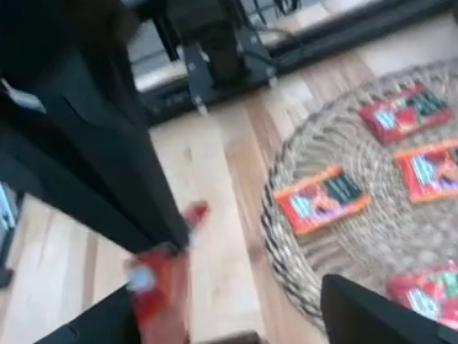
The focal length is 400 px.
**The held sachet at (163, 328) - right of the hand or not? Reply YES or NO.**
NO

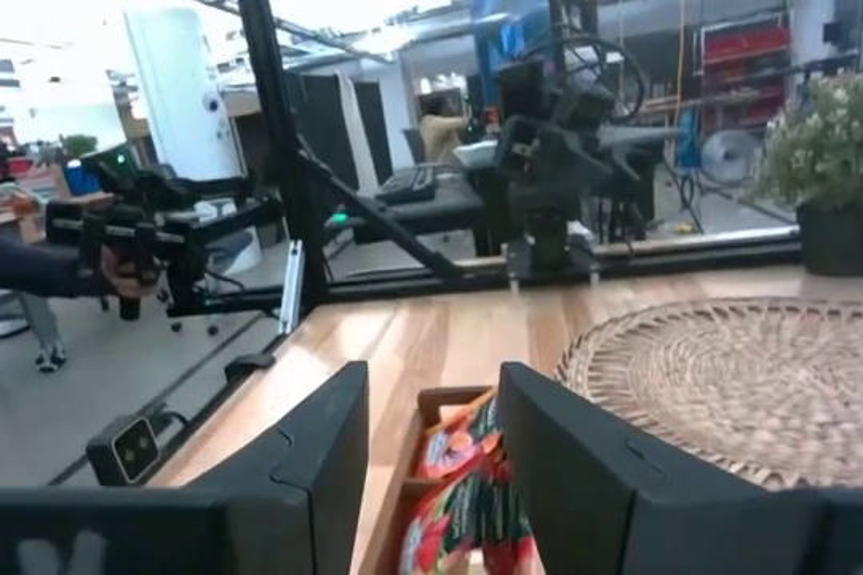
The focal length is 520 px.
**The sachets at (462, 478) - right of the hand or not? Reply YES or NO.**
YES

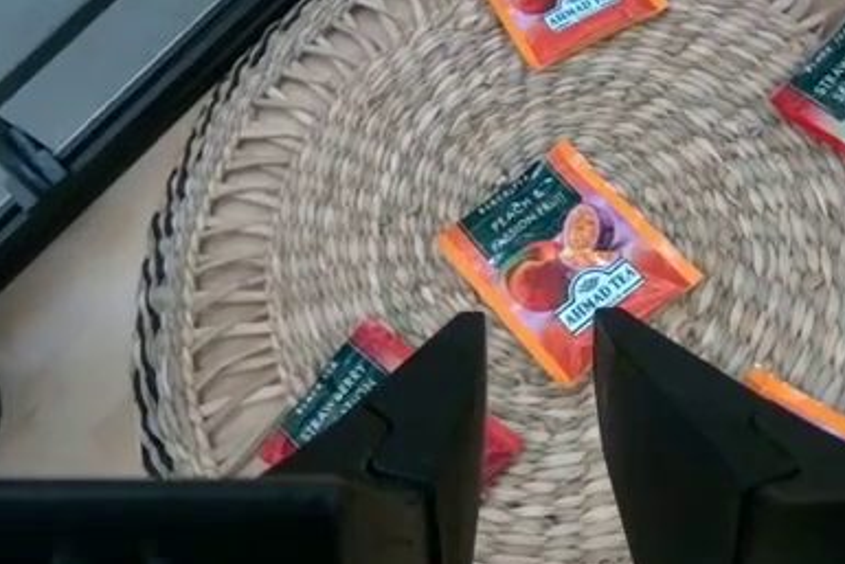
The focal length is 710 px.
**The orange sachet at (567, 260) - right of the hand or not? Reply YES or NO.**
YES

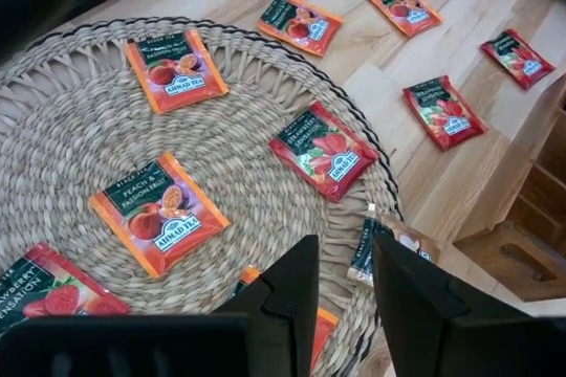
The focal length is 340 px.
**The brown wooden tray at (534, 199) - right of the hand or not? Reply YES or NO.**
YES

